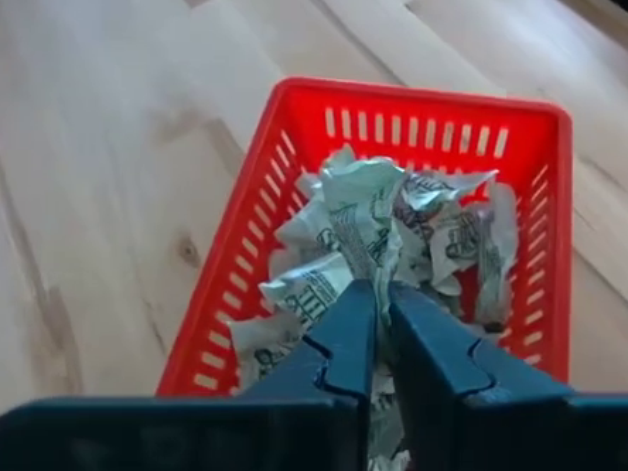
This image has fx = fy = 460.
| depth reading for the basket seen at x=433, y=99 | 17 centimeters |
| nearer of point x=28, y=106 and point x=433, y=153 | point x=433, y=153 |
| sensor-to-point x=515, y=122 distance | 17 centimeters |
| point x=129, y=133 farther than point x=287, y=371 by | 20 centimeters |
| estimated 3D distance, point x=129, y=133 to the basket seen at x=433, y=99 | 18 centimeters |
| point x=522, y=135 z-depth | 17 centimeters |
